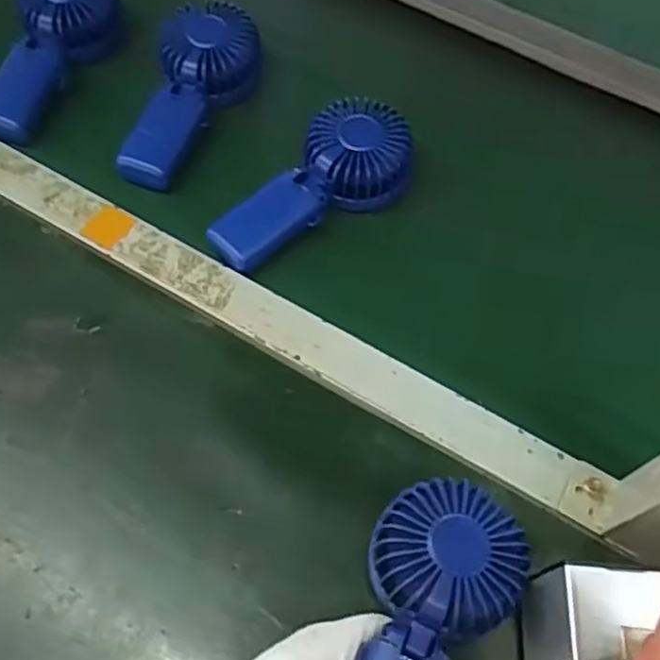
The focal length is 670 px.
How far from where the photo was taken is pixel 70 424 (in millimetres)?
440

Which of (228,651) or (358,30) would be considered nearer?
(228,651)

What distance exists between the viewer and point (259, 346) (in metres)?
0.466

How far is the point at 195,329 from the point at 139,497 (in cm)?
12.2

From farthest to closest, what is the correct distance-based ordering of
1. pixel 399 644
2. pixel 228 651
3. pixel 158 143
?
pixel 158 143, pixel 228 651, pixel 399 644

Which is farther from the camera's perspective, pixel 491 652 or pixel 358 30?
pixel 358 30

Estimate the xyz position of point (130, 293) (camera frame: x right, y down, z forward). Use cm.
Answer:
(-14.3, -2.6, 48.1)

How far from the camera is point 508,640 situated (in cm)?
38.7

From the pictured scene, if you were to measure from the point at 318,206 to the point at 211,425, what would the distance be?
0.187 m

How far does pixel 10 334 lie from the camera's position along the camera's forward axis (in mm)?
468

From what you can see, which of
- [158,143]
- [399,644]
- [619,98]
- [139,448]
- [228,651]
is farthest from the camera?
[619,98]

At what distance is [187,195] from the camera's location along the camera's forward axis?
0.542 meters

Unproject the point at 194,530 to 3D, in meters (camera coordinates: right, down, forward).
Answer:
(-0.084, 0.124, 0.408)

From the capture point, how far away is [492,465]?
44.1cm

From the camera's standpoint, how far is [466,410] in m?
0.455

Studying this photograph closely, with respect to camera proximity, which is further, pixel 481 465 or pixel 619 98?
pixel 619 98

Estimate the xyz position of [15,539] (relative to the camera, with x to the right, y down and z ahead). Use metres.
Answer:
(-0.190, 0.126, 0.396)

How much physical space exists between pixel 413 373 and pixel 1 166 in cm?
35.3

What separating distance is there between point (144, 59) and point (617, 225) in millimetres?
476

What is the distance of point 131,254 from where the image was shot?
1.625 ft

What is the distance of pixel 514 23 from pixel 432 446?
17.57 inches

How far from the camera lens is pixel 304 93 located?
0.652 metres
